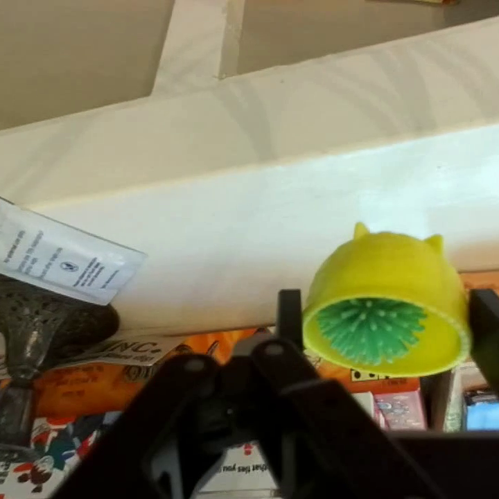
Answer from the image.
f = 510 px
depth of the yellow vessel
Approximately 14.9 cm.
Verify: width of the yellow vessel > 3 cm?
yes
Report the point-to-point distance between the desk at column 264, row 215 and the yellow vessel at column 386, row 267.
About 10.7 cm, straight-line.
